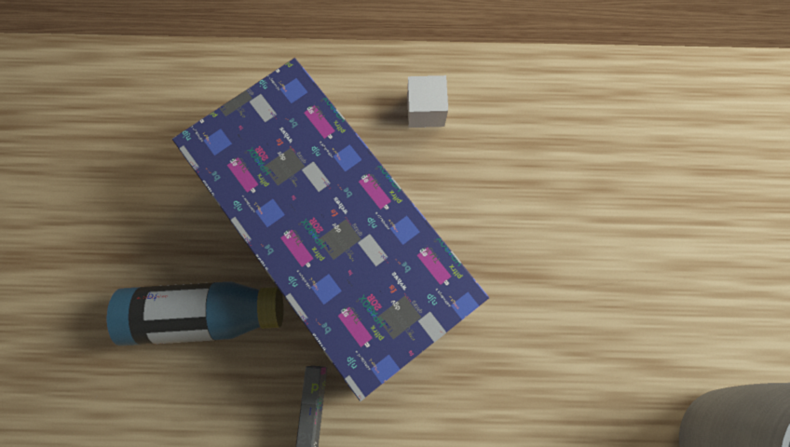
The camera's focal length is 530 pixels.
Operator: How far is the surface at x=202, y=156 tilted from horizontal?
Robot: 0 degrees
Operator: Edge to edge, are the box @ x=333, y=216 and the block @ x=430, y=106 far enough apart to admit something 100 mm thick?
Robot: nope
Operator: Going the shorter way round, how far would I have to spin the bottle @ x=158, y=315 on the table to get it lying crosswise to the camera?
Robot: 4 degrees
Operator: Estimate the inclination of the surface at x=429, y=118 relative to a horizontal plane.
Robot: 90 degrees
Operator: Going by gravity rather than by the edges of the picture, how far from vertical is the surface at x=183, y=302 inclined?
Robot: 75 degrees
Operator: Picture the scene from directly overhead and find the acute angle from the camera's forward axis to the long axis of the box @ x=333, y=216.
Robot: 38 degrees
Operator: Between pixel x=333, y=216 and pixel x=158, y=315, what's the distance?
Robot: 147 mm
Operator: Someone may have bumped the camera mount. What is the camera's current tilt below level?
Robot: 76 degrees
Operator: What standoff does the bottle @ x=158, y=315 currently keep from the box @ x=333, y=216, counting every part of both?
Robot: 5 mm
